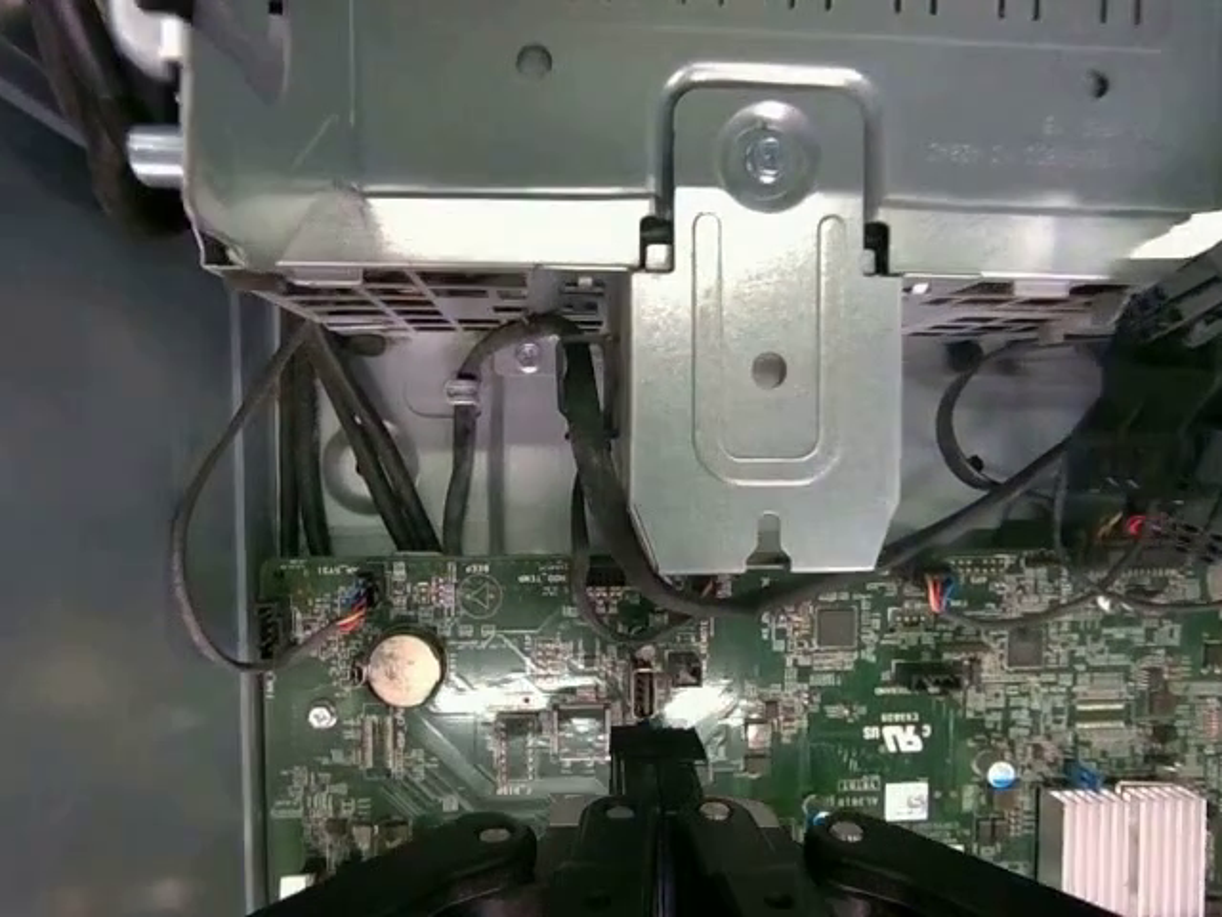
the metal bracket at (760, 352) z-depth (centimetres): 13.3
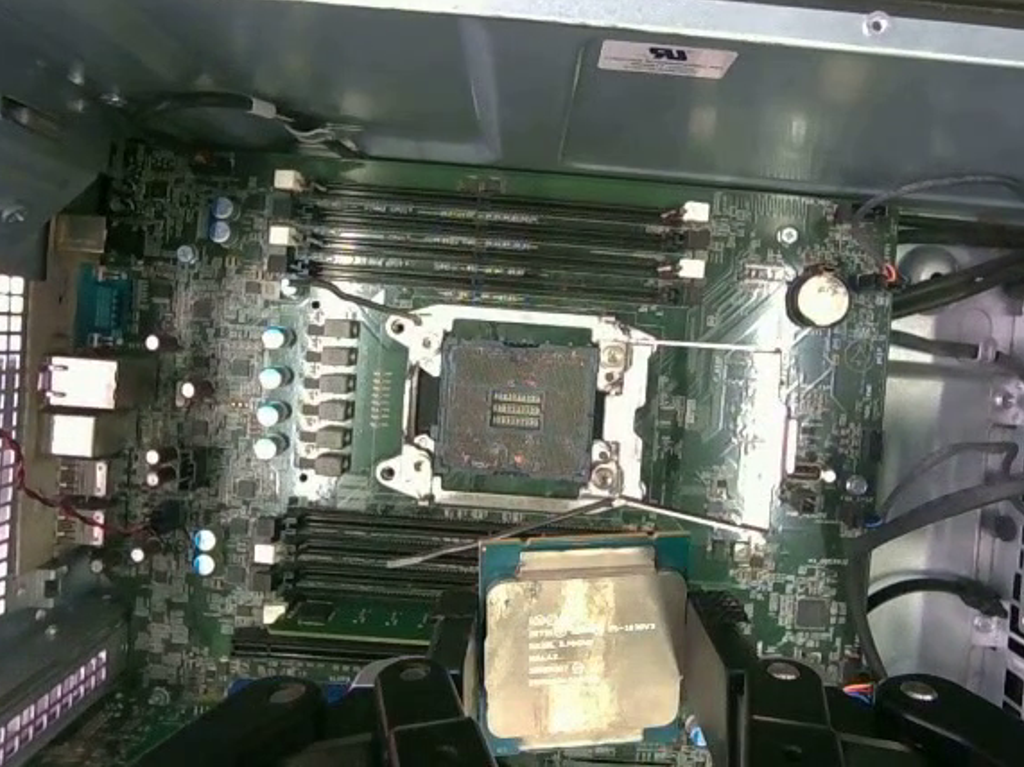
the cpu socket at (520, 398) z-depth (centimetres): 27.1
